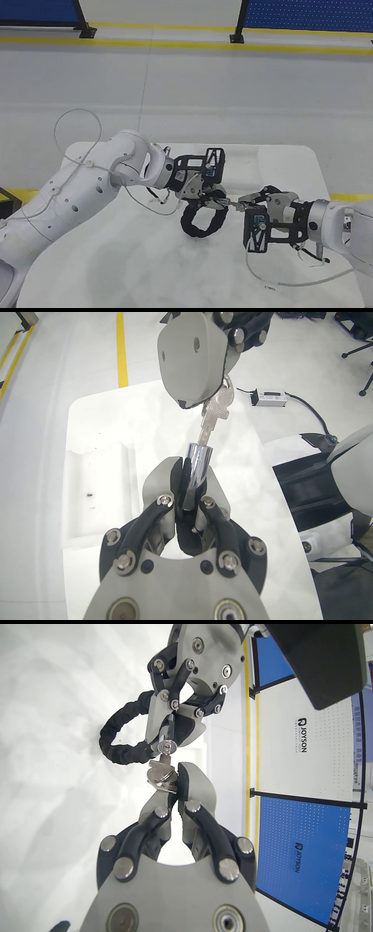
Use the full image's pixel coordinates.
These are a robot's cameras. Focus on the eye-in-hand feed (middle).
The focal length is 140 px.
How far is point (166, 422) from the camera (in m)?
0.450
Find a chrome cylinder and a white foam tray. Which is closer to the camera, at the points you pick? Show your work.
Chrome cylinder: pixel (198, 467), depth ≈ 10.4 cm
White foam tray: pixel (95, 492), depth ≈ 37.3 cm
Compare the depths: 10.4 < 37.3
Closer to the camera: chrome cylinder
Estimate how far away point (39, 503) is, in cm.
101.6
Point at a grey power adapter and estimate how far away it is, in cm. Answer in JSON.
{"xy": [269, 397], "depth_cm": 113.5}
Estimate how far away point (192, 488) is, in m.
0.106
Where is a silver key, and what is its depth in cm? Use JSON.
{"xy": [216, 407], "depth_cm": 10.0}
